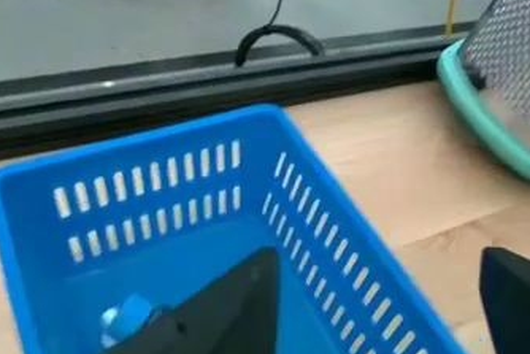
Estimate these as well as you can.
What is the distance that the fingertips are from the blue basket located at (200, 250)? Measure in inches. Tell me briefly.
Answer:
5.6 inches in a straight line.
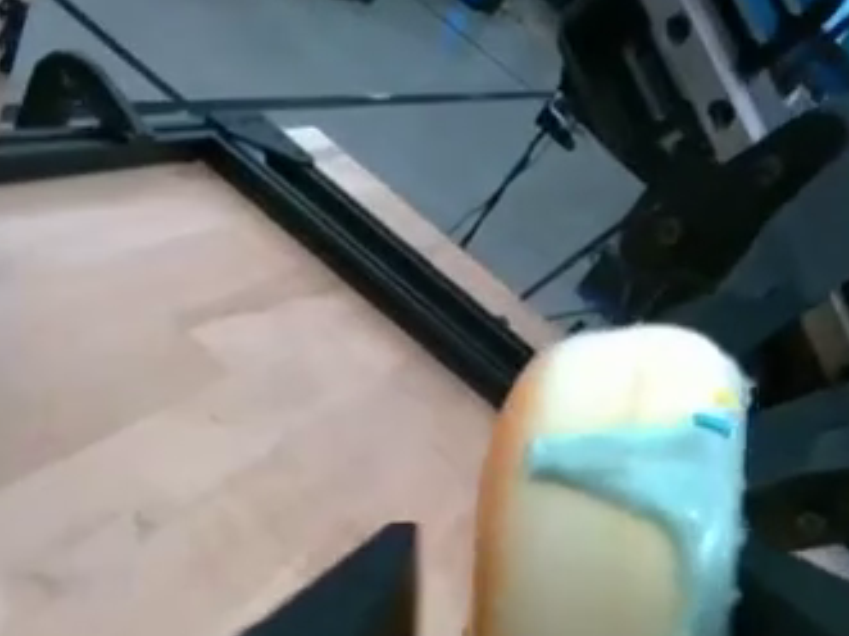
What is the distance that the fingertips are from the doughnut? Measure in inches. Tell me briefly.
Answer:
1.2 inches in a straight line.
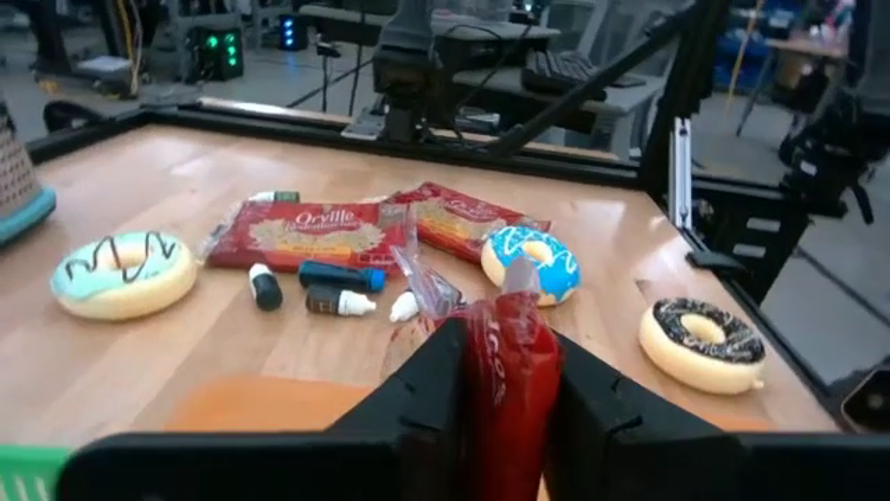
What is the distance that the fingertips are from the red snack packet located at (509, 355)? Measure in inches. Tell me briefly.
Answer:
1.2 inches in a straight line.
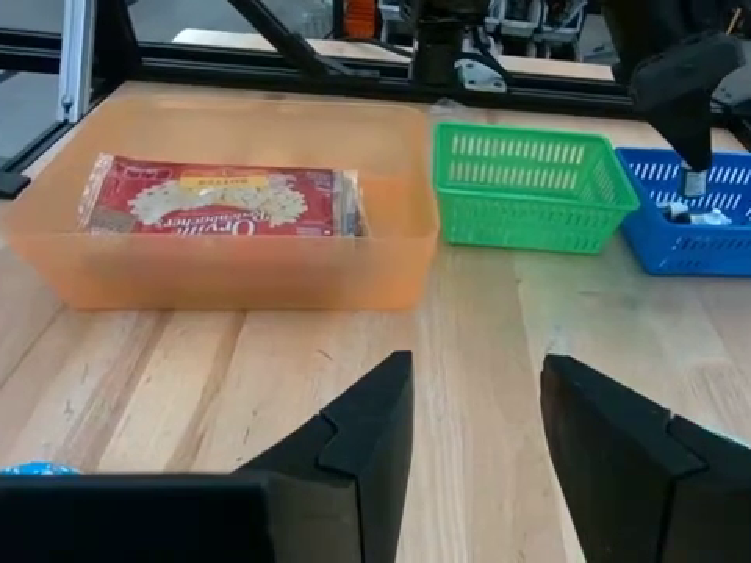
What is the distance that the fingertips are from the red food packet? Measure in inches. Tell me briefly.
Answer:
11.9 inches in a straight line.
